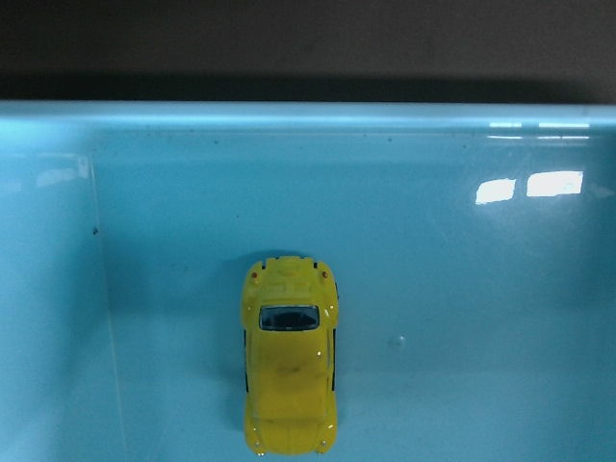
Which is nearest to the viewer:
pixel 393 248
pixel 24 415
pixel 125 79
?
pixel 24 415

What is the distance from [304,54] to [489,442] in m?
0.236

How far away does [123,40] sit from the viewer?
19.7 centimetres

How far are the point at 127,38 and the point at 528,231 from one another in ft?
0.699

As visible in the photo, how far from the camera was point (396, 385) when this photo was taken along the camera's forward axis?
246mm

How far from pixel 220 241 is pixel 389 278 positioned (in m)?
0.088

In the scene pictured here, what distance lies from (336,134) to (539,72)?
100mm

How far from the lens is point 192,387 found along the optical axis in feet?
0.786

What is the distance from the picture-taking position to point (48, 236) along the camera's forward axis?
0.187 m

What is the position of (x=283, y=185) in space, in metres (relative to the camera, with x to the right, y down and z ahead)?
(-0.012, -0.021, 0.215)

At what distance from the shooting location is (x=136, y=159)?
0.209 m

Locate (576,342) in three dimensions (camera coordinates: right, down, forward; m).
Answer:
(0.147, 0.062, 0.244)

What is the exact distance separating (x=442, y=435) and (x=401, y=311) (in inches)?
3.23

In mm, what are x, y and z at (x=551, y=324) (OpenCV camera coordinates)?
(132, 52, 241)

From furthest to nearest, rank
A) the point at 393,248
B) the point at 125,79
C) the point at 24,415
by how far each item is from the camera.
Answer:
1. the point at 393,248
2. the point at 125,79
3. the point at 24,415

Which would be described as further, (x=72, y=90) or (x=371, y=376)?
(x=371, y=376)

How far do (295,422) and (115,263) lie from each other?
0.386 feet

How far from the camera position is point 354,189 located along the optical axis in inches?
8.57

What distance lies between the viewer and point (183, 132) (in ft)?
0.681

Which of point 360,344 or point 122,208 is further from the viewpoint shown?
point 360,344

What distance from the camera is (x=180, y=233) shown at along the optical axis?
0.219 m

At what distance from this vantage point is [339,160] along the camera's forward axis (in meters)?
0.214

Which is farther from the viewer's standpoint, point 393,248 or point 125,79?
point 393,248
